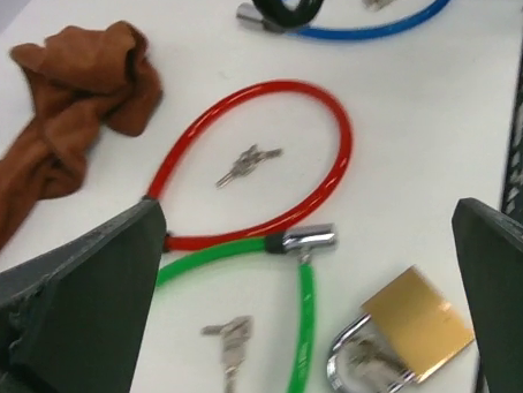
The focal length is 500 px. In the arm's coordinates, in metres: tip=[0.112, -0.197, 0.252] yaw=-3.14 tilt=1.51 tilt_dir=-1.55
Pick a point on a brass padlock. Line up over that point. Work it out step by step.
Brass padlock: pixel (424, 333)
Where the gripper would land: (401, 373)
Gap right in the picture ≈ 0.019 m
Gap up in the picture ≈ 0.023 m
Picture right, in the arm's axes = (cos(yaw), sin(yaw)) = (cos(-3.14), sin(-3.14)) = (-1.000, -0.002)
Picture up, in the arm's axes = (-sin(yaw), cos(yaw)) = (0.002, -1.000)
Move = gap right × picture right + gap up × picture up = 0.019 × (-1.000, -0.002) + 0.023 × (0.002, -1.000) = (-0.019, -0.023) m
New position = tip + move = (0.112, -0.197) + (-0.019, -0.023) = (0.093, -0.220) m
Length of the move = √((-0.019)² + (-0.023)²) = 0.030 m
Already lined up (within 0.02 m)? 0.030 ≥ 0.02, so no
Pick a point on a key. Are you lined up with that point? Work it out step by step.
Key: pixel (234, 331)
Where the gripper would land: (401, 373)
Gap right in the picture ≈ -0.126 m
Gap up in the picture ≈ 0.037 m
Picture right, in the arm's axes = (cos(yaw), sin(yaw)) = (cos(-3.14), sin(-3.14)) = (-1.000, -0.002)
Picture up, in the arm's axes = (-sin(yaw), cos(yaw)) = (0.002, -1.000)
Move = gap right × picture right + gap up × picture up = -0.126 × (-1.000, -0.002) + 0.037 × (0.002, -1.000) = (0.126, -0.037) m
New position = tip + move = (0.112, -0.197) + (0.126, -0.037) = (0.238, -0.234) m
Length of the move = √(0.126² + (-0.037)²) = 0.131 m
Lined up (within 0.02 m)? 0.131 ≥ 0.02, so no
